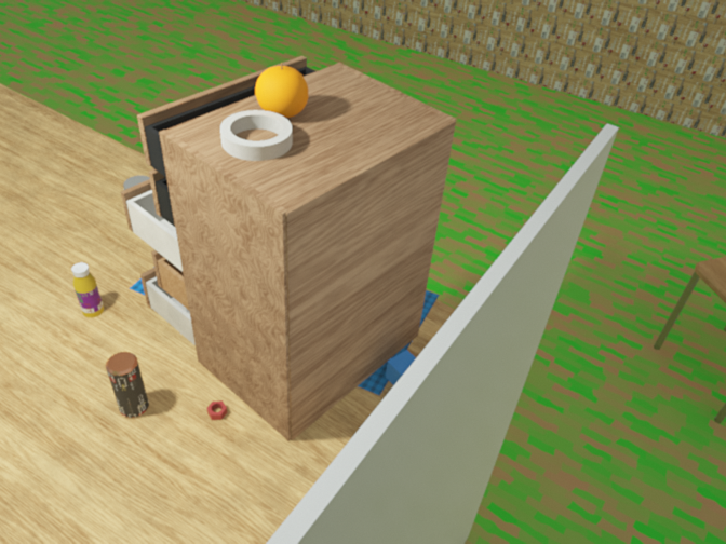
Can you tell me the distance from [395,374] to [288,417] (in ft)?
0.795

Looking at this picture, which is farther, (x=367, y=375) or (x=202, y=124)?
(x=367, y=375)

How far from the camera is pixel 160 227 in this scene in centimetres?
118.3

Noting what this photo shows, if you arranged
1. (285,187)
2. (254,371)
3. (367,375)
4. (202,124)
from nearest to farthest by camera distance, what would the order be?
(285,187) < (202,124) < (254,371) < (367,375)

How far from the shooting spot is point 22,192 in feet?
5.600

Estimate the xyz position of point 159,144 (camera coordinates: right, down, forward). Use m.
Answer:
(-0.319, -0.201, 1.032)

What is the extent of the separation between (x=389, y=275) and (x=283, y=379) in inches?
10.29

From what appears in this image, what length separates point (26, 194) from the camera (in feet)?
5.582

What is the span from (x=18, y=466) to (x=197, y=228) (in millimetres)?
530

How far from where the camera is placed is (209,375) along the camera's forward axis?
130.9 centimetres

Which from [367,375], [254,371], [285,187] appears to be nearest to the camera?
[285,187]

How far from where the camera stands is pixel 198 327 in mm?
1243

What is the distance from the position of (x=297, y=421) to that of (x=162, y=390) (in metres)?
0.288

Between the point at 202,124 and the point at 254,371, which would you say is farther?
the point at 254,371

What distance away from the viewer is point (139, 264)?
1.534m

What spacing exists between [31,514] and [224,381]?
382 millimetres

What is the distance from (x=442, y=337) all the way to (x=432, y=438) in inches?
7.56

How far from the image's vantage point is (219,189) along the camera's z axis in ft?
3.064

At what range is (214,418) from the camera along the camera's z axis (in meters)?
1.228

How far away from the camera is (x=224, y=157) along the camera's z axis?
94.0 centimetres

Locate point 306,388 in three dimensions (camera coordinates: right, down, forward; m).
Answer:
(-0.099, 0.204, 1.144)

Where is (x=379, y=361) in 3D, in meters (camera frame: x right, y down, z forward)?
(0.034, 0.183, 1.331)
